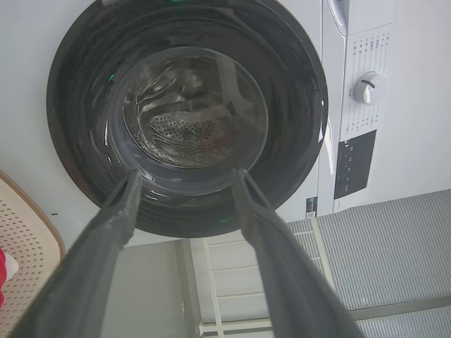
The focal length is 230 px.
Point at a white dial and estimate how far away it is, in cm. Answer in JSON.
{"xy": [370, 90], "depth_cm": 40.2}
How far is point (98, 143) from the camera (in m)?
0.46
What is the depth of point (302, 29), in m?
0.34
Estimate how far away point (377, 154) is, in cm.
50.5
